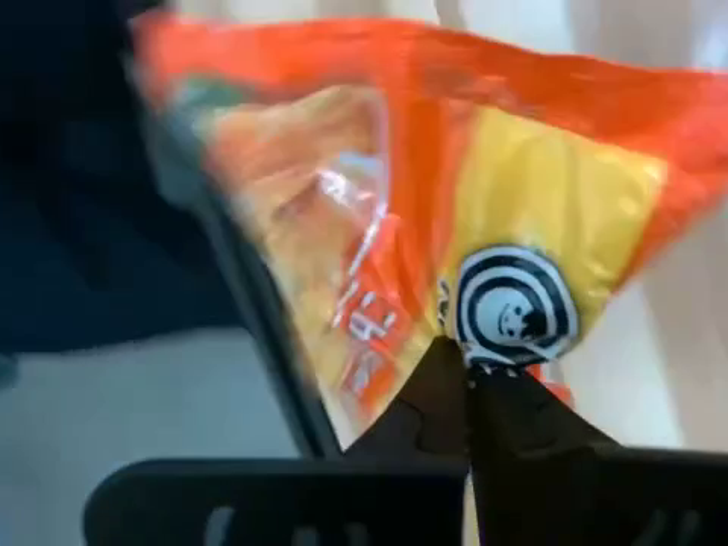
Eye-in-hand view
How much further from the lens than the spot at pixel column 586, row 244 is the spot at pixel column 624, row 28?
About 46mm.
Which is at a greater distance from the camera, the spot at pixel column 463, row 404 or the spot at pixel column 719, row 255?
The spot at pixel column 719, row 255.
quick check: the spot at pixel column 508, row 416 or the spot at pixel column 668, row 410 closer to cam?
The spot at pixel column 508, row 416.
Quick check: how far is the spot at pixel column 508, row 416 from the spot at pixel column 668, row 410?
About 145mm.
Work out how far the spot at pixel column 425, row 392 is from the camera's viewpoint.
About 78mm.
